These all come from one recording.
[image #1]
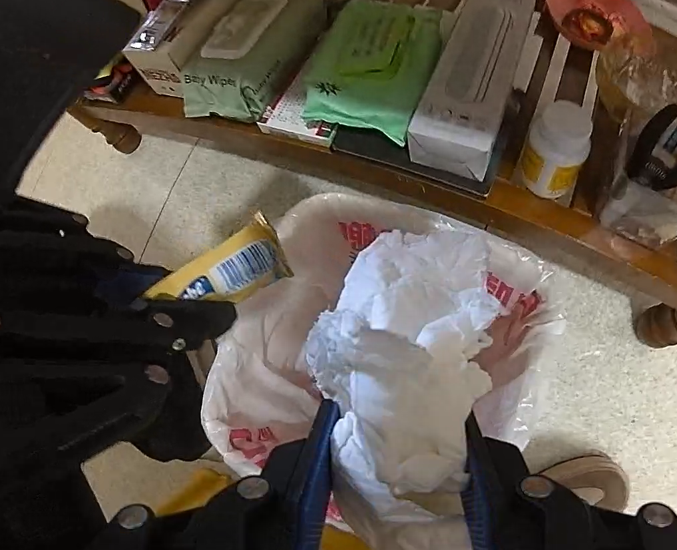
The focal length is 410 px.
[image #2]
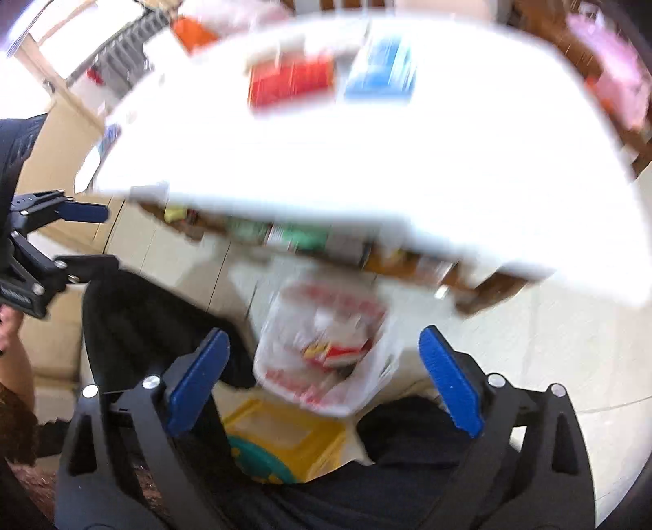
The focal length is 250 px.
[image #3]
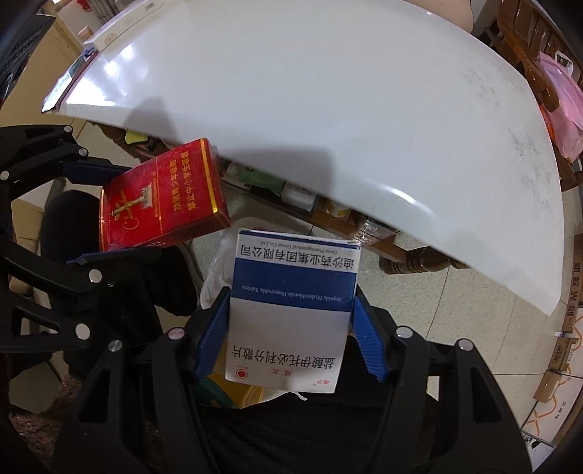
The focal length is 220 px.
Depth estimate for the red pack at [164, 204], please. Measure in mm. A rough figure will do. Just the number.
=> 108
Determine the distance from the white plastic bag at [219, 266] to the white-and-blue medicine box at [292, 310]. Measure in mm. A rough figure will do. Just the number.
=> 365
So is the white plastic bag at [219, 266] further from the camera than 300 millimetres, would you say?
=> Yes
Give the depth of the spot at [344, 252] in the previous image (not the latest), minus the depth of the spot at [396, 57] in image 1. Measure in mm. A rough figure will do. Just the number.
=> 144
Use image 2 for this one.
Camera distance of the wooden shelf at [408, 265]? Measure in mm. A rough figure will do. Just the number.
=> 482
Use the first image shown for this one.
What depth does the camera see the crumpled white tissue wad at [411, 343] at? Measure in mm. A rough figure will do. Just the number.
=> 101
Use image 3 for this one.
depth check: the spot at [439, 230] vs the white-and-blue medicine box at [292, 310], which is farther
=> spot at [439, 230]
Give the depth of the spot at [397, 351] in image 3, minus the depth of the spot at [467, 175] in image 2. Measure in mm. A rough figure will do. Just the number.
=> -76
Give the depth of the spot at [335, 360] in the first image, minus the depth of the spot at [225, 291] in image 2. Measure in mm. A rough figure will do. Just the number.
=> -662
